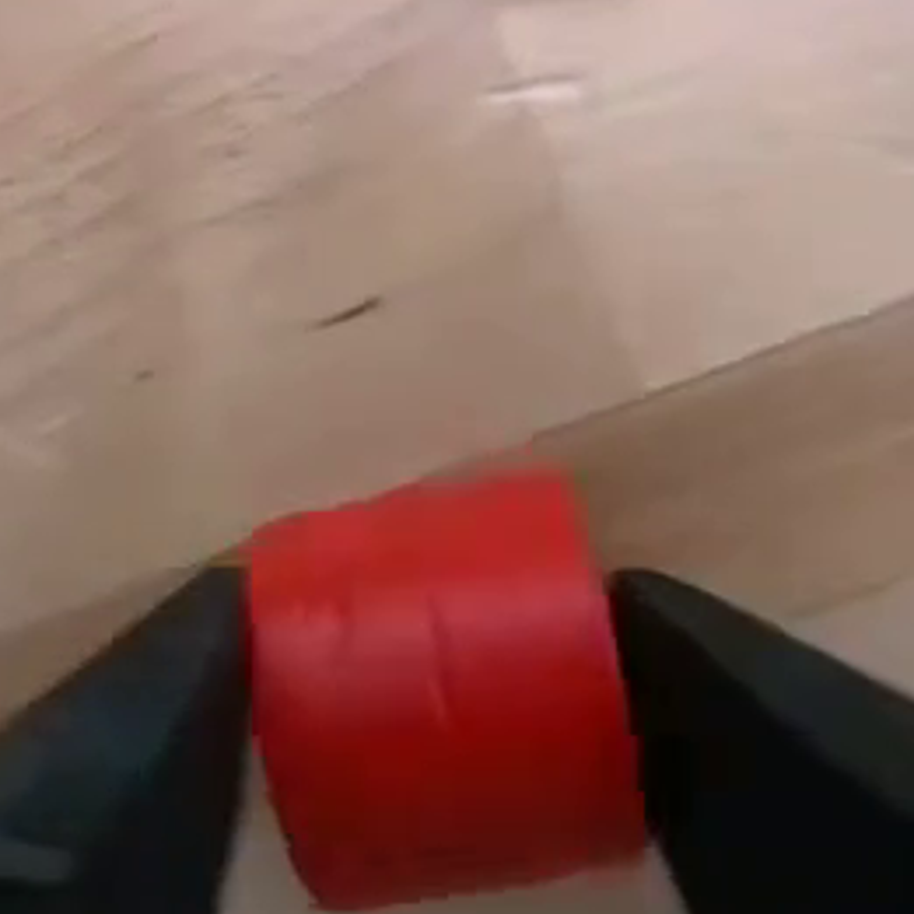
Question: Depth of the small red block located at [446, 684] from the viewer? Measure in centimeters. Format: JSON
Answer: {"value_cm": 9.2}

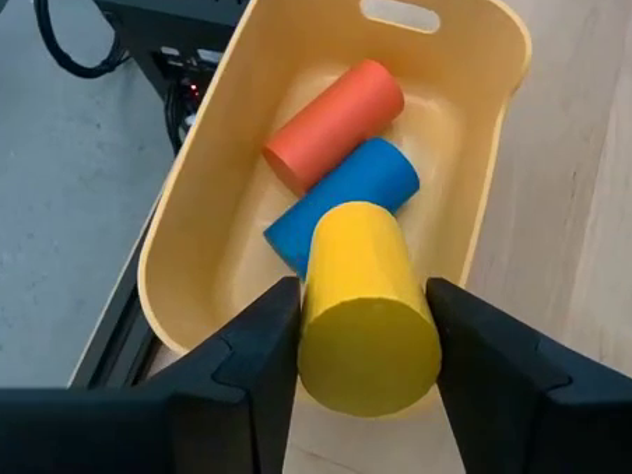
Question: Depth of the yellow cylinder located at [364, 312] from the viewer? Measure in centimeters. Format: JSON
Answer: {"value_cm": 8.6}

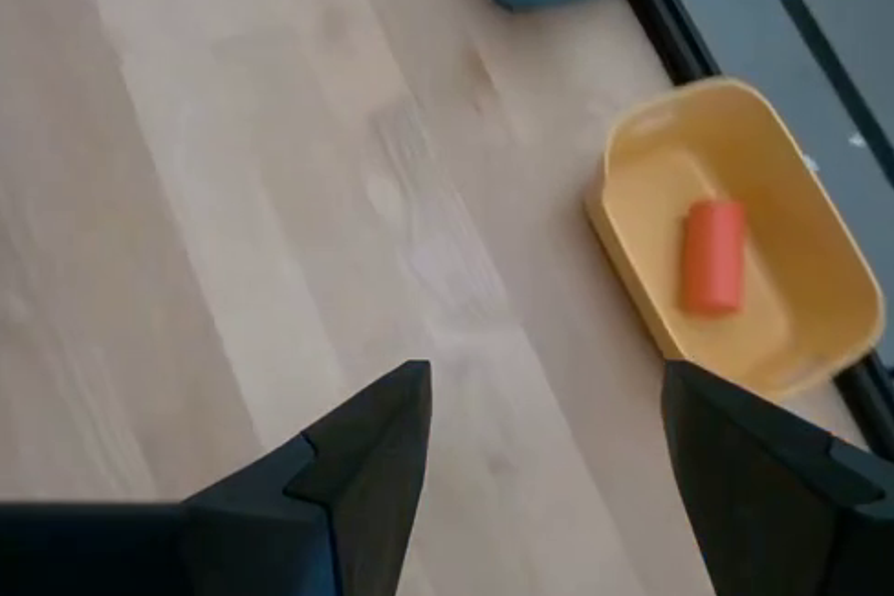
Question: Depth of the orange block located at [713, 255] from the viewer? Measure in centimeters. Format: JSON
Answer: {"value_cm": 31.7}

